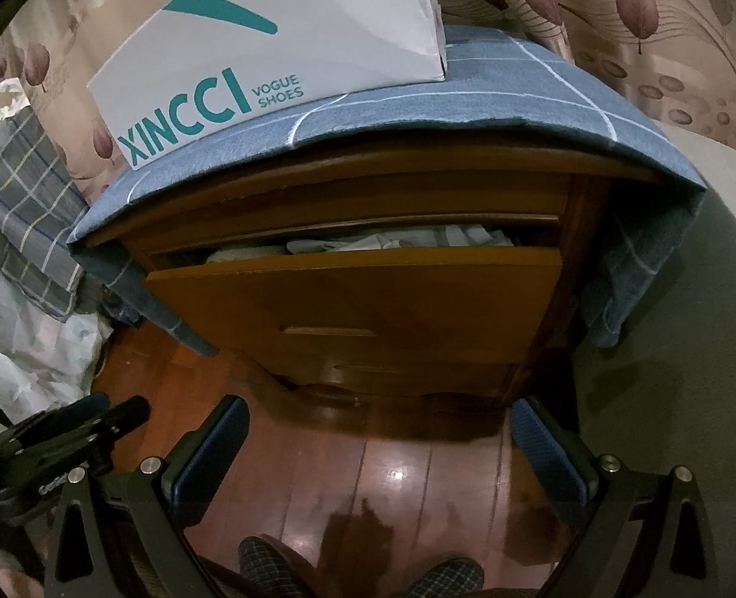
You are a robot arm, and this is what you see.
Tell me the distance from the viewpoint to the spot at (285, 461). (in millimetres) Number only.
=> 491
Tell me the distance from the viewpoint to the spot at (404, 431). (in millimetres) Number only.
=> 488
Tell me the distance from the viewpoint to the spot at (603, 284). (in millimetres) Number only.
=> 176
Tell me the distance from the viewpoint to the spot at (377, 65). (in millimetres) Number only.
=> 132
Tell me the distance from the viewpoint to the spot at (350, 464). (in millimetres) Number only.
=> 471
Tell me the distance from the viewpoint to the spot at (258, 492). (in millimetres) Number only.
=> 465
